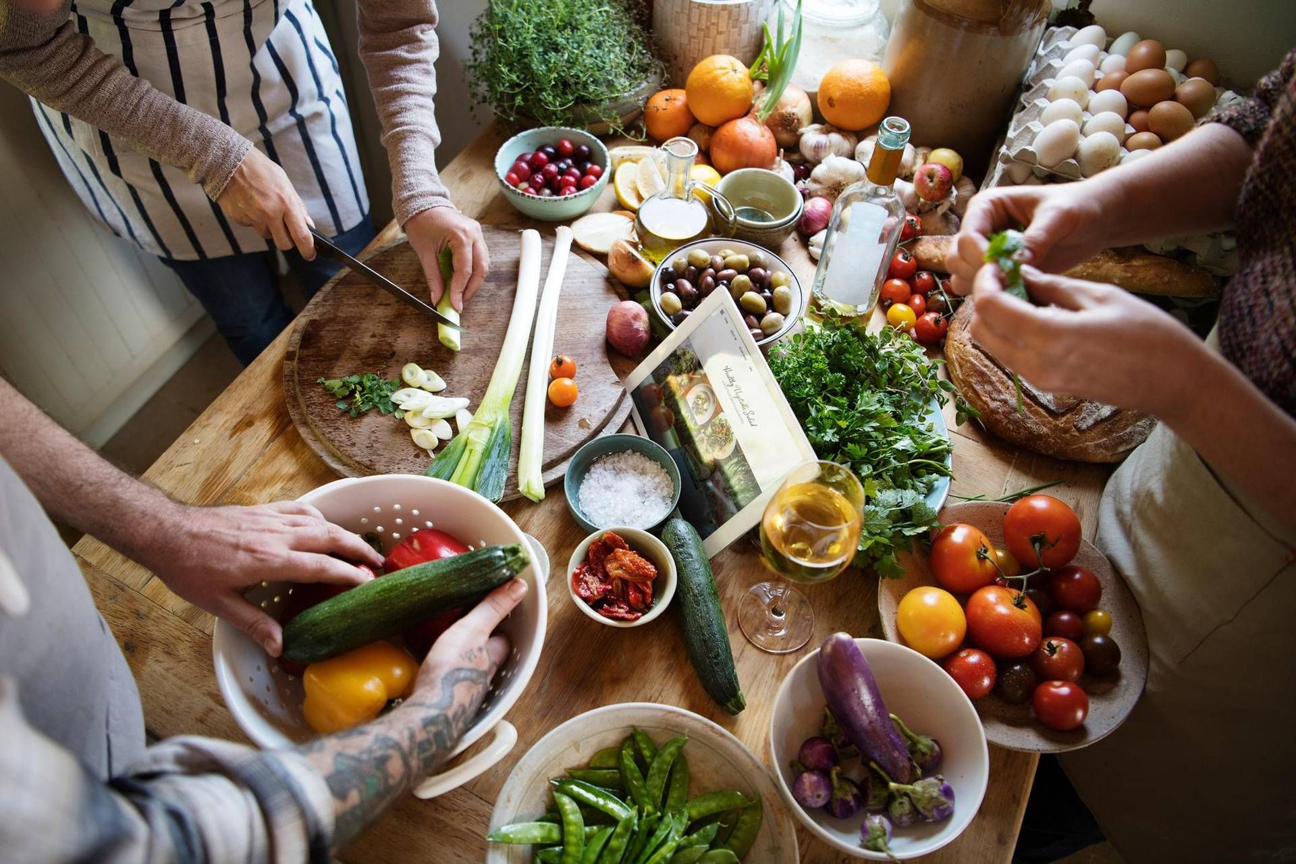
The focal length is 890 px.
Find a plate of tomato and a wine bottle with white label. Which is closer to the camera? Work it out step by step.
Plate of tomato: pixel (1022, 624), depth ~ 74.5 cm
Wine bottle with white label: pixel (863, 231), depth ~ 101.6 cm
Comparison: 74.5 < 101.6
Answer: plate of tomato
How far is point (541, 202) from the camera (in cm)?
109.7
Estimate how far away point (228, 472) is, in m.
0.881
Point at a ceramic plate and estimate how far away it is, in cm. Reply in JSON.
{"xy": [1101, 690], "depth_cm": 74.4}
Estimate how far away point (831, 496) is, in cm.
71.6
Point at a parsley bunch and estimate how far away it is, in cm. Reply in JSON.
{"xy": [871, 424], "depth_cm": 84.1}
